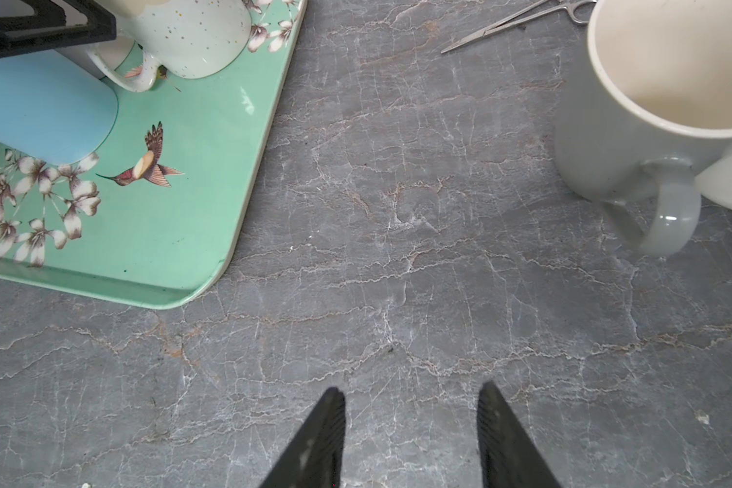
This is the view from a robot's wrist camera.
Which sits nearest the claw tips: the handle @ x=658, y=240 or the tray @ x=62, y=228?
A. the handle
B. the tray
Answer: A
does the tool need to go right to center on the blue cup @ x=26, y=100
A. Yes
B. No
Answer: B
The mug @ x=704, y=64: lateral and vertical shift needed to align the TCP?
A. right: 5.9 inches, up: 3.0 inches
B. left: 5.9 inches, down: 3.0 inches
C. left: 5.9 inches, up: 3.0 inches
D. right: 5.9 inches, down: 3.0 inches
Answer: A
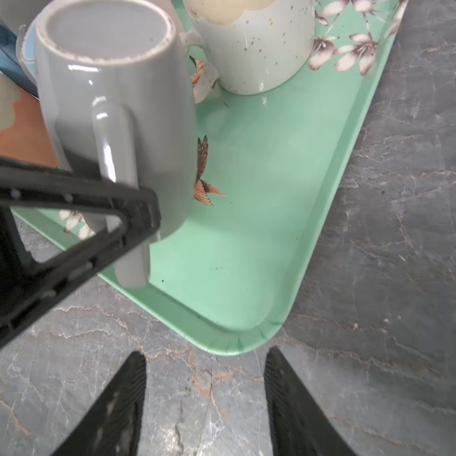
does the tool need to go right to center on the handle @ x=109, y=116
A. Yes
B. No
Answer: B
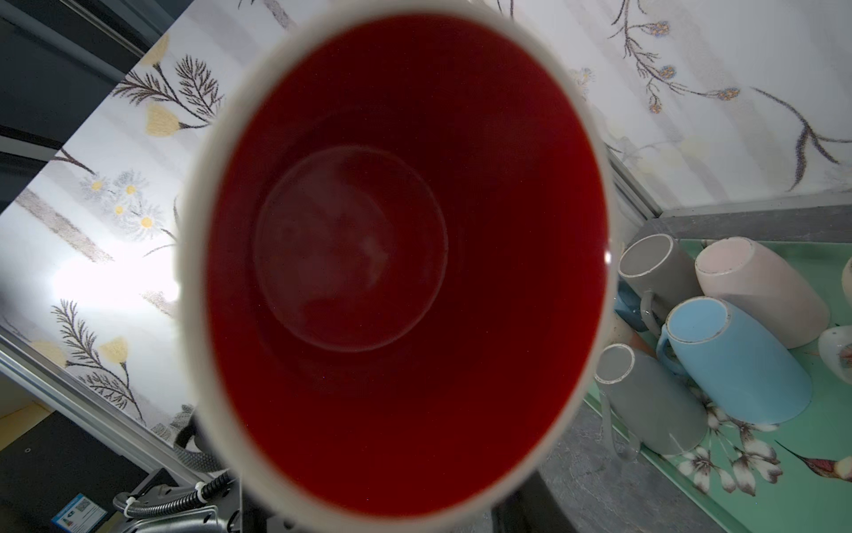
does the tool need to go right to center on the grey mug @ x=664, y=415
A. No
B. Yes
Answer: B
